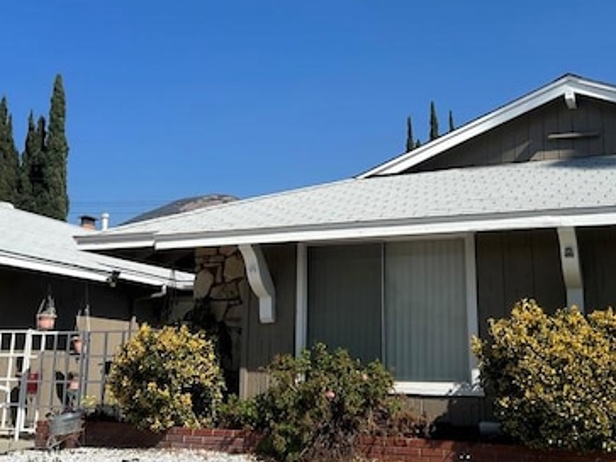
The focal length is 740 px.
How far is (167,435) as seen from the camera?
29.2 ft

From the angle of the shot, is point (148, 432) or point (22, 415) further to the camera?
point (22, 415)

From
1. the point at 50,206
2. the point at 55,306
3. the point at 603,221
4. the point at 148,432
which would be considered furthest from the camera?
the point at 50,206

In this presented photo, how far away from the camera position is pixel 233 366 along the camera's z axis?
9796 millimetres

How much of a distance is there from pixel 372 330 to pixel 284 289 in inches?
49.2

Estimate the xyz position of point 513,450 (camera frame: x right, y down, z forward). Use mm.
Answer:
(2072, 2209, 7500)

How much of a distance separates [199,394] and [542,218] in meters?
4.58

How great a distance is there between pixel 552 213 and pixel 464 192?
185 cm

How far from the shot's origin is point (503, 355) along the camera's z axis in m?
7.48

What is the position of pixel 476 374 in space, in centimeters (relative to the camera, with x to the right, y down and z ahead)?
(195, 165, 858)

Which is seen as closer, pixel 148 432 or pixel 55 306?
pixel 148 432

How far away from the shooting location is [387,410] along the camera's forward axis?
321 inches

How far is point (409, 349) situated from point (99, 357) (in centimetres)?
738

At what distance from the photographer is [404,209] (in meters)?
8.82

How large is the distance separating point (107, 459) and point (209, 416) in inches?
50.4

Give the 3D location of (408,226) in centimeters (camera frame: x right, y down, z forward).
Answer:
(113, -5, 826)

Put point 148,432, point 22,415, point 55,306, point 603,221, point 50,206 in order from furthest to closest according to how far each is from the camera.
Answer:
point 50,206
point 55,306
point 22,415
point 148,432
point 603,221

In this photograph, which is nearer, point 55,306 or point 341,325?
point 341,325

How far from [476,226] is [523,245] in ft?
3.42

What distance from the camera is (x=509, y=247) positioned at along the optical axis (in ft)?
28.5

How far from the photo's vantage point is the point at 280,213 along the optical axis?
31.8 feet

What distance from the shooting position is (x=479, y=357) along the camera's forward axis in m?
7.76

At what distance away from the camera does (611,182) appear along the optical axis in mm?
8669
